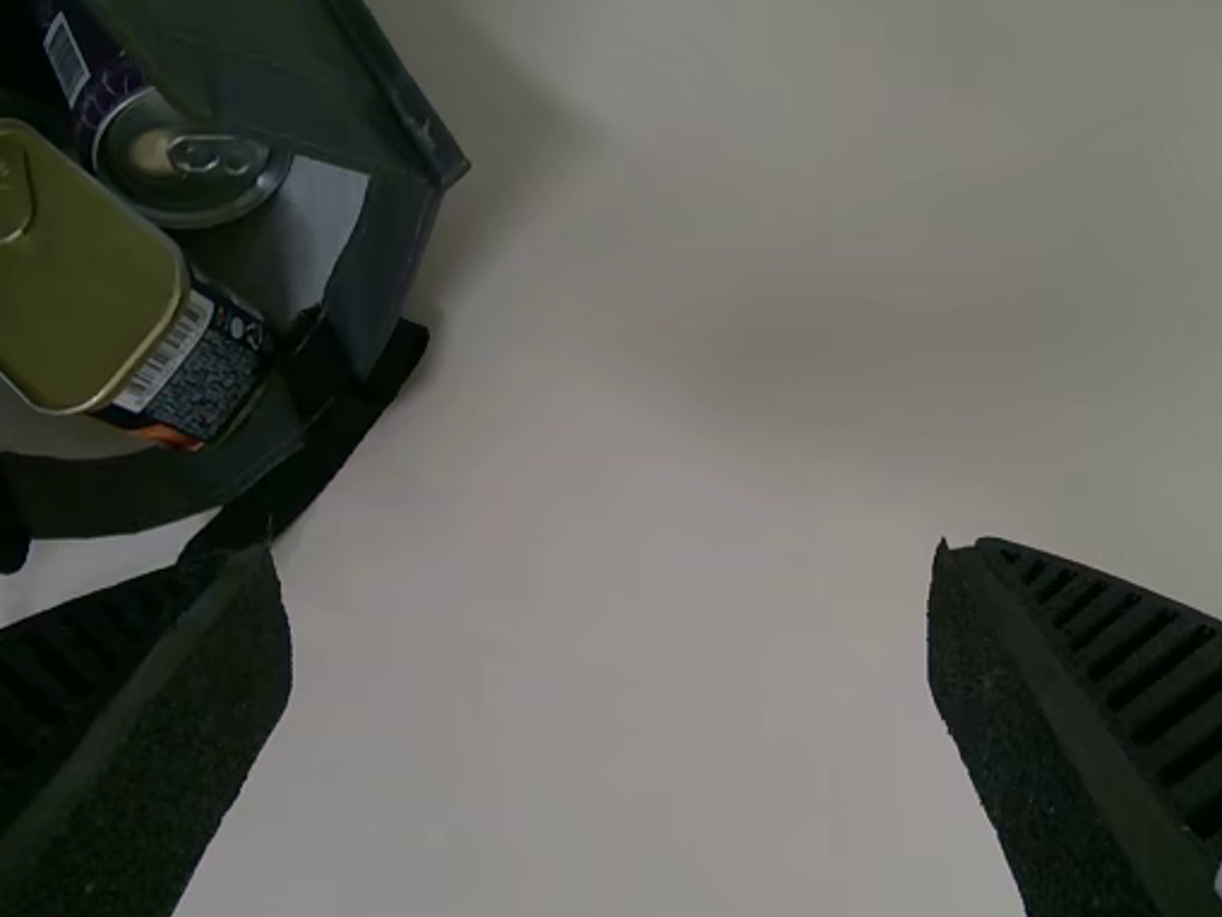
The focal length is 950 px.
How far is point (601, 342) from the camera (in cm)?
26.8
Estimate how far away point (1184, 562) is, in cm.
22.4
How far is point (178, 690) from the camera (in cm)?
8.9
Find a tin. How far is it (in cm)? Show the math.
Location: (49, 267)
Edges: (11, 382), (145, 222)
Size in pixels = sqrt((145 - 11)^2 + (382 - 222)^2) = 209 px
True size: about 5.6 cm
Depth = focal length * true size / size in pixels = 950 * 5.6 / 209 = 25.5 cm
